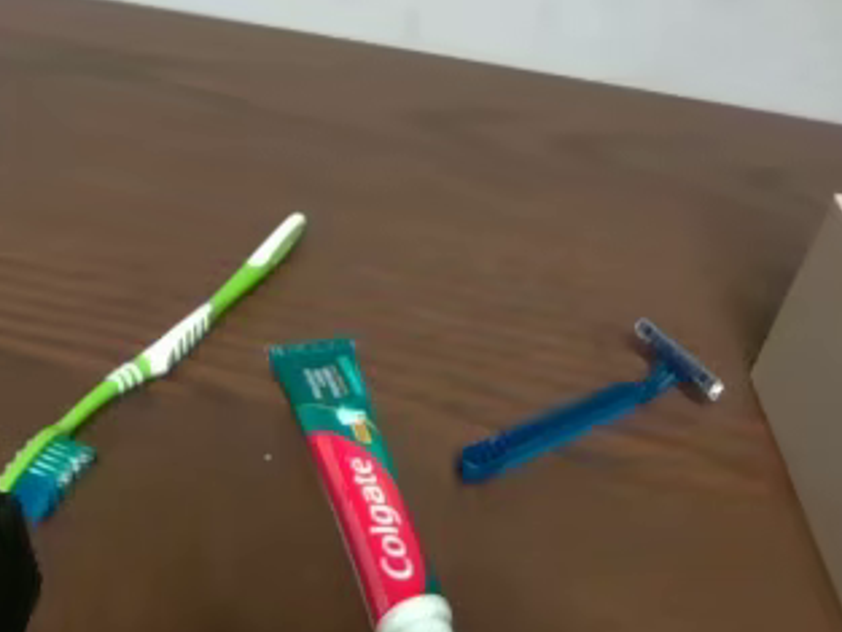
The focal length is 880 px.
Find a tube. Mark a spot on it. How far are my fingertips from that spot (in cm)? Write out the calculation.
Where the fingertips would meet: pixel (418, 532), depth ≈ 9.5 cm
Tube: pixel (316, 367), depth ≈ 32.4 cm
Ahead = object depth − fingertip depth = 32.4 − 9.5 = 22.9 cm
Right of the fingertips ≈ -4.0 cm
Down from the fingertips ≈ 2.0 cm
Total distance = √(ahead² + right² + down²) = √(22.9² + (-4.0)² + 2.0²) = 23.3 cm
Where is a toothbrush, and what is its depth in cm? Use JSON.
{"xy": [52, 461], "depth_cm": 27.7}
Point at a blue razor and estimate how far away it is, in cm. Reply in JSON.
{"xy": [542, 434], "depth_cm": 31.9}
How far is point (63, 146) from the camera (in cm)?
44.8
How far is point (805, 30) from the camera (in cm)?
57.4
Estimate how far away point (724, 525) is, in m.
0.303
